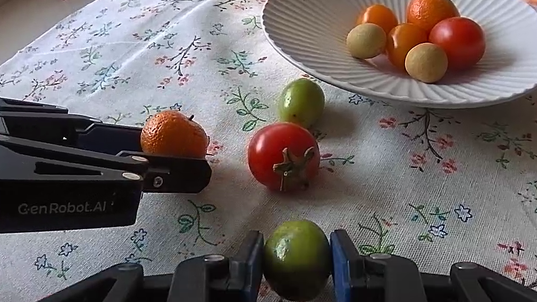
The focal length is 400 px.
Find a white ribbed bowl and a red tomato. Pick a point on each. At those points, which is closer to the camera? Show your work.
White ribbed bowl: at (309, 18), depth: about 27.5 cm
Red tomato: at (282, 150), depth: about 18.2 cm
Comparison: 18.2 < 27.5
Closer to the camera: red tomato
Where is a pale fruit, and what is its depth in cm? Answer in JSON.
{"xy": [427, 64], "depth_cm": 21.9}
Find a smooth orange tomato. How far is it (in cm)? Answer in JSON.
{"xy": [403, 37], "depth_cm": 24.3}
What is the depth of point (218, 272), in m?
0.097
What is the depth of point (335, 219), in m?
0.180
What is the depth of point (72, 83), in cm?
30.5
